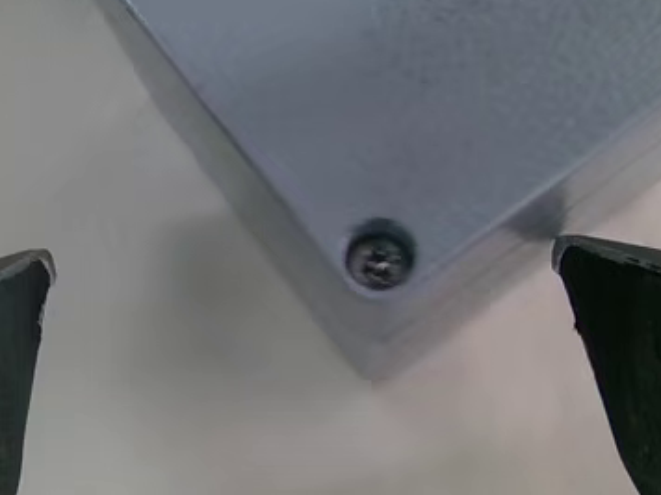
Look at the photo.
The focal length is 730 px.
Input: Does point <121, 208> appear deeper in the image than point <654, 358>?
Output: yes
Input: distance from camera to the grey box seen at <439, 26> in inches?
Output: 3.6
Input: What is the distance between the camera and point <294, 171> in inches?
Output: 3.3
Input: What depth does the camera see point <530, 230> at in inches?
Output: 3.9
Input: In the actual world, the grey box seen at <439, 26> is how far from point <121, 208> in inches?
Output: 3.5
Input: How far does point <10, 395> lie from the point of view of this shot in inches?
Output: 3.2
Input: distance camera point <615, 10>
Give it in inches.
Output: 3.5
